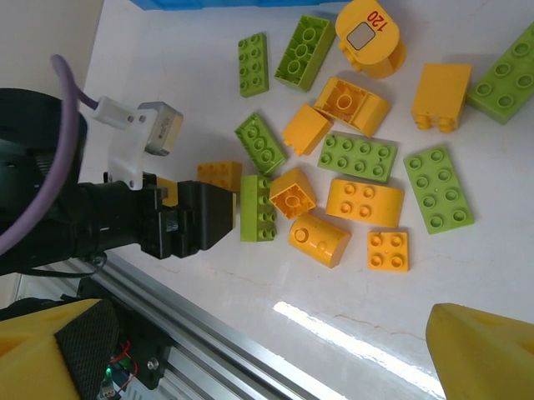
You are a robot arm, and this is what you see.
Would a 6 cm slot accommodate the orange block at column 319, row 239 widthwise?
yes

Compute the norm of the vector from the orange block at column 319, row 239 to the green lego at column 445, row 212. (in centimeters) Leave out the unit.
9.9

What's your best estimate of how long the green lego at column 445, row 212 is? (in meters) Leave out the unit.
0.063

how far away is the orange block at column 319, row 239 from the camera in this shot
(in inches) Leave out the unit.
10.9

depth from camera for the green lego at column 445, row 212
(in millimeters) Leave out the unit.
247

